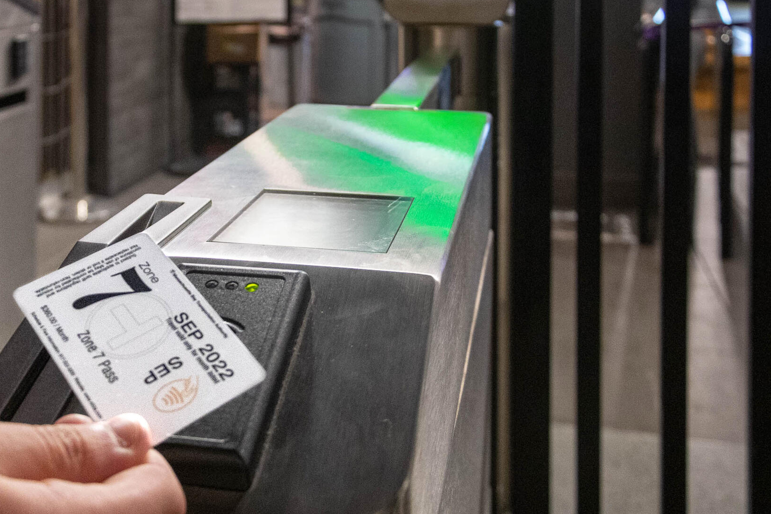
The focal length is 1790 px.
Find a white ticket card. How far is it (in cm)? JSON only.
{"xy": [137, 338], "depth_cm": 69.7}
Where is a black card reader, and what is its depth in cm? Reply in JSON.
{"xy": [213, 434], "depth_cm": 67.4}
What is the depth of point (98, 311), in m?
0.705
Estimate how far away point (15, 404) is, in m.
0.707
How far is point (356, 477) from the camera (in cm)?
66.6
